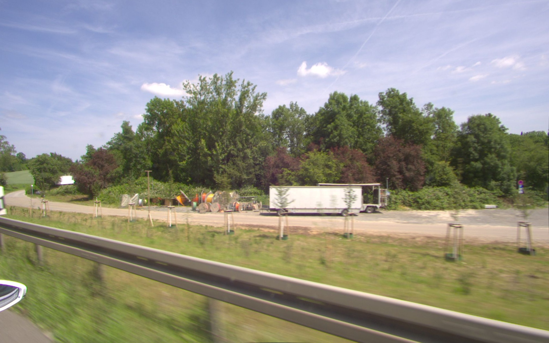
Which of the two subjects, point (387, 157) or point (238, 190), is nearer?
point (387, 157)

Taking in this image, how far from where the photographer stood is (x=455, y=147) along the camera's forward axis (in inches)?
1752

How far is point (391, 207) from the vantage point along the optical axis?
123 feet

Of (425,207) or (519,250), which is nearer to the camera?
(519,250)

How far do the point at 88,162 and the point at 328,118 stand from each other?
43.3 m

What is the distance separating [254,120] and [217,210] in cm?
1626

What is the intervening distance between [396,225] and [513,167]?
3095cm

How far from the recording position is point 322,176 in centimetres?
3806

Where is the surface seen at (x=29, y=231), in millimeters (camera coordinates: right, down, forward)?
(-4099, 882, 4685)

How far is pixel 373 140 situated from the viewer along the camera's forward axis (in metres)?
56.3

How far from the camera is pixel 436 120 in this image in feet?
138

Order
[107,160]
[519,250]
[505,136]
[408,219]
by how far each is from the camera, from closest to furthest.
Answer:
[519,250] → [408,219] → [505,136] → [107,160]

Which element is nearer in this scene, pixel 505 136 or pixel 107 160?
pixel 505 136

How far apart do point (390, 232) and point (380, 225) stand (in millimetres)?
2713

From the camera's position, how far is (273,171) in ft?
138

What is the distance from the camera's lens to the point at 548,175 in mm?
39676

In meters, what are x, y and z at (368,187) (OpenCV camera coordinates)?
(12.43, 1.45, 37.43)

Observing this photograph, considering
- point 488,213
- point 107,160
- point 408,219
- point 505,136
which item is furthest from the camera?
point 107,160

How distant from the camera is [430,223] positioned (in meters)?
27.2

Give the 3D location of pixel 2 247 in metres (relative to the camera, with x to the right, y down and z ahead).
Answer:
(-4.89, 1.22, 5.04)

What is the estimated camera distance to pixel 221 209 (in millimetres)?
35324

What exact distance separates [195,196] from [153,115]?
26.4 metres

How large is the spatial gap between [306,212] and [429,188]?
20.8 m
